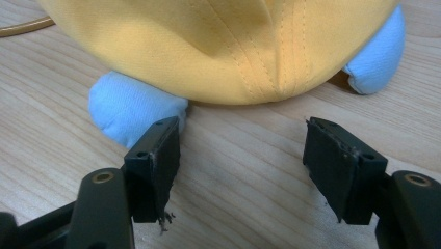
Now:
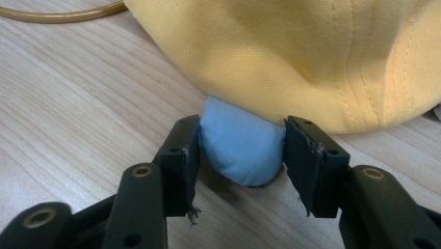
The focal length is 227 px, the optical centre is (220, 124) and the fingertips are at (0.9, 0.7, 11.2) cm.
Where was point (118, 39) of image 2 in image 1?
[57, 45]
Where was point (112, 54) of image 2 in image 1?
[50, 58]
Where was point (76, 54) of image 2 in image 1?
[16, 61]
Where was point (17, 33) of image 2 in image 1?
out of view
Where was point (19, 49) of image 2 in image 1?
out of view
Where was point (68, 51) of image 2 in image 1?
[8, 59]
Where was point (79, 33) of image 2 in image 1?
[21, 43]
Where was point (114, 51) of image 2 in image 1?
[53, 55]
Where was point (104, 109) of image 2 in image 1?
[37, 106]
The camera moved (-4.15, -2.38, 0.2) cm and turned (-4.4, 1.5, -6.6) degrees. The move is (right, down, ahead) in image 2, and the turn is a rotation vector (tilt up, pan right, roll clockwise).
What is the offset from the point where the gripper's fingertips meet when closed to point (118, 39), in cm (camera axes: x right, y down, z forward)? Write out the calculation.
Same point in image 1: (57, 45)
Lens distortion: small
Corrected for the turn = (57, 45) rotated by (4.4, -1.5, 6.6) degrees = (54, 3)
Shift in x = 54 − 118 = -64 px
Pixels from centre = 54 − 220 = -166 px
Depth = (focal length × move right − pixels from centre × move ahead) / shift = (227 × (-4.15) − (-166) × 0.2) / (-64) = (-942.05 − (-33.2)) / (-64) = -908.85 / (-64) = 14.2 cm
Right of the camera = (x − centre x) × depth / focal length = (118 − 220) × 14.2 / 227 = -6.4 cm
Down from the camera = (y − centre y) × depth / focal length = (39 − 124) × 14.2 / 227 = -5.3 cm
From the fingertips = (right, down, depth) − fingertips = (-6.4, -5.3, 14.2) − (0.9, 0.7, 11.2) = (-7.3, -6.0, 3.0) cm
Would the fingertips close on that exact spot? no
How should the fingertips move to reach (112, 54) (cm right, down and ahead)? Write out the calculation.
Same point in image 1: (50, 58)
Lens distortion: small
Corrected for the turn = (50, 58) rotated by (4.4, -1.5, 6.6) degrees = (46, 16)
Shift in x = 46 − 112 = -66 px
Pixels from centre = 46 − 220 = -174 px
Depth = (focal length × move right − pixels from centre × move ahead) / shift = (227 × (-4.15) − (-174) × 0.2) / (-66) = (-942.05 − (-34.8)) / (-66) = -907.25 / (-66) = 13.7 cm
Right of the camera = (x − centre x) × depth / focal length = (112 − 220) × 13.7 / 227 = -6.5 cm
Down from the camera = (y − centre y) × depth / focal length = (54 − 124) × 13.7 / 227 = -4.2 cm
From the fingertips = (right, down, depth) − fingertips = (-6.5, -4.2, 13.7) − (0.9, 0.7, 11.2) = (-7.4, -4.9, 2.5) cm
Would the fingertips close on that exact spot? no
